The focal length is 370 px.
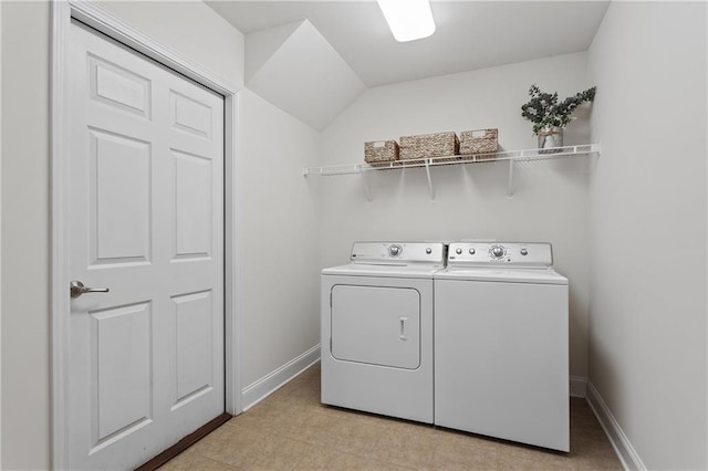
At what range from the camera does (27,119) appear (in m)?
1.20

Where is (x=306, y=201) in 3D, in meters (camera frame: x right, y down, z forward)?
(-0.38, -0.27, 2.94)

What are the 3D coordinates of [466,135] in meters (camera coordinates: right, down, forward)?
(0.74, -0.66, 2.40)

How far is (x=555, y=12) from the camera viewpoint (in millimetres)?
2020

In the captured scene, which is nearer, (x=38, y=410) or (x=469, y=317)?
(x=38, y=410)

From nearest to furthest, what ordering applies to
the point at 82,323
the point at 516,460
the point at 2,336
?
the point at 2,336 → the point at 82,323 → the point at 516,460

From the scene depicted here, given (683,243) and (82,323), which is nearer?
(683,243)

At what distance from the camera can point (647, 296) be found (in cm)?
146

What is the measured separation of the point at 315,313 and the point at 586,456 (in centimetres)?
199

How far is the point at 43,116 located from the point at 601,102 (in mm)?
2645

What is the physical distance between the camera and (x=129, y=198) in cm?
162

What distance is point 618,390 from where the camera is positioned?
70.6 inches

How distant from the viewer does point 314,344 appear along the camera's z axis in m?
3.05

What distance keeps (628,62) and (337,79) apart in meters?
1.76

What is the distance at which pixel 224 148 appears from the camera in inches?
85.3

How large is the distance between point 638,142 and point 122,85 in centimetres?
223

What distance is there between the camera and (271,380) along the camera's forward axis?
8.04ft

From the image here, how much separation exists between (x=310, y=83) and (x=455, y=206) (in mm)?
1368

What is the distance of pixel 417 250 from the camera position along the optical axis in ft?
8.14

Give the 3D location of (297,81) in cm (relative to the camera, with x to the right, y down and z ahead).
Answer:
(-38, -104, 246)

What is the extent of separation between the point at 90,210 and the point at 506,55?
2582mm

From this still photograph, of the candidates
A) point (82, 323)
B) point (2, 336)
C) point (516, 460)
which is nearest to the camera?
point (2, 336)

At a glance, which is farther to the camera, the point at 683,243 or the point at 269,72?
the point at 269,72
